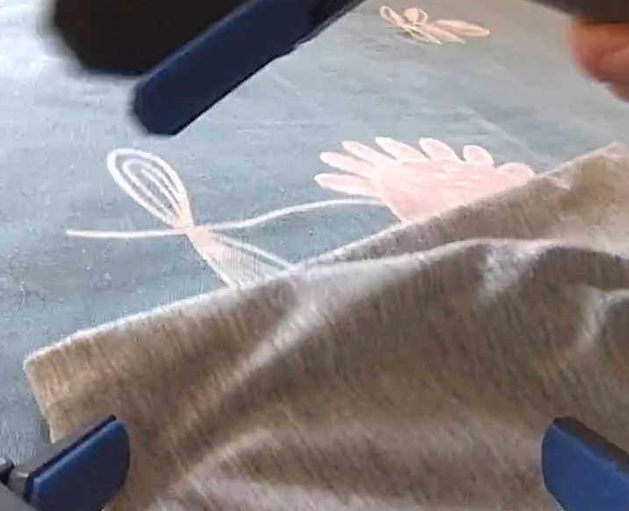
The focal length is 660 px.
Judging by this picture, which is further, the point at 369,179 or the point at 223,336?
the point at 369,179

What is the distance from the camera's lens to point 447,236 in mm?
252

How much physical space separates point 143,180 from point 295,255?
7.1 centimetres

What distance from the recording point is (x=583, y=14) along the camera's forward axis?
127mm

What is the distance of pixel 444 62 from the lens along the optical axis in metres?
0.49

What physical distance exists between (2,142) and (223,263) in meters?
0.12

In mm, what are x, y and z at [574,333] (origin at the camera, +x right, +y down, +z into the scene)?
(87, 26, 207)

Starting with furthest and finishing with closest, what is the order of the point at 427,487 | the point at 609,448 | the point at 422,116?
the point at 422,116 > the point at 427,487 > the point at 609,448

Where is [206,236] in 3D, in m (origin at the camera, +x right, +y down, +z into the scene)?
(-0.040, -0.007, 0.242)

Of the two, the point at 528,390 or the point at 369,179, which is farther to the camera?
the point at 369,179

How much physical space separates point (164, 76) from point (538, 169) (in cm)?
26.9

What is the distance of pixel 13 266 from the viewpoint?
204 mm

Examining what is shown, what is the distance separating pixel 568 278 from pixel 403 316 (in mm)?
60

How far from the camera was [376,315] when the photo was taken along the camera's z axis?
0.20 m

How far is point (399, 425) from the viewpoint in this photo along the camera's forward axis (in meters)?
0.17

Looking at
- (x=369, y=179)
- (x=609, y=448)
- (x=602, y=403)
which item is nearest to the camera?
(x=609, y=448)

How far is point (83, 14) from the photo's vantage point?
0.07 metres

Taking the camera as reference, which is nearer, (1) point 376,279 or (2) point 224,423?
(2) point 224,423

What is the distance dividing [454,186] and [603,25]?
0.660 ft

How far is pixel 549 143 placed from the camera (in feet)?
1.35

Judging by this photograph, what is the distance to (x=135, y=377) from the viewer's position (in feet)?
0.53

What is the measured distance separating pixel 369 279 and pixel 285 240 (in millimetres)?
59

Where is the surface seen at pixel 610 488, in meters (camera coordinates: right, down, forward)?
(0.052, 0.041, 0.101)
